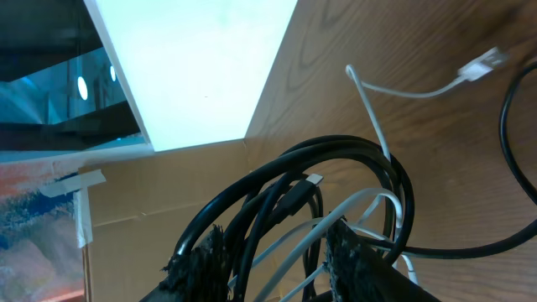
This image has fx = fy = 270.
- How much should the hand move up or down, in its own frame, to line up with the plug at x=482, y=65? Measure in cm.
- 4.2 cm up.
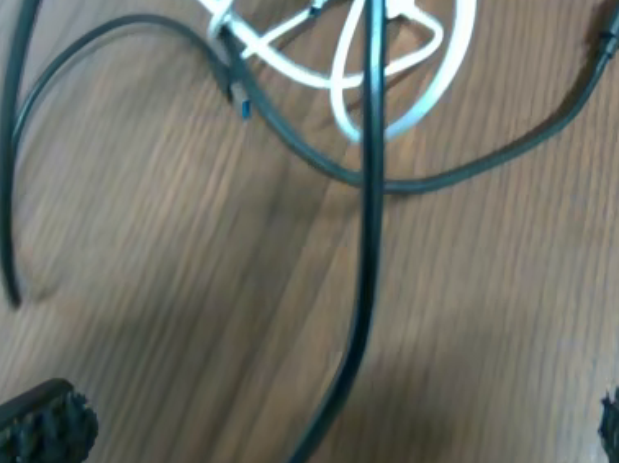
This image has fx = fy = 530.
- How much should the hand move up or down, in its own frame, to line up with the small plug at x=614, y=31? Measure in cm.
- 5.2 cm up.
